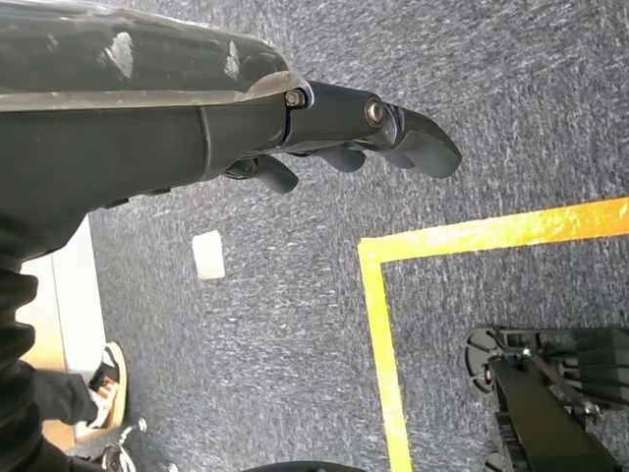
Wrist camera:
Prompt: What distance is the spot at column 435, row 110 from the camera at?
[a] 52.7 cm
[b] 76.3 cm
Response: [b] 76.3 cm

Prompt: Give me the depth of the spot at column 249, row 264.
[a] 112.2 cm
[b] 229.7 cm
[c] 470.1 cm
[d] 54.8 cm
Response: [a] 112.2 cm

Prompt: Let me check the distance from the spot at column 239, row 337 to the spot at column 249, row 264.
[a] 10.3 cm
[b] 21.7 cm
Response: [b] 21.7 cm

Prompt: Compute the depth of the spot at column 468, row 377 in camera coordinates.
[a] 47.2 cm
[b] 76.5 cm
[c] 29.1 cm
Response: [b] 76.5 cm

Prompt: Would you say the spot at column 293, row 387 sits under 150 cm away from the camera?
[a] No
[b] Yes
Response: [b] Yes

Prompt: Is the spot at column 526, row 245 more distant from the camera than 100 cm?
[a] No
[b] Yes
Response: [a] No

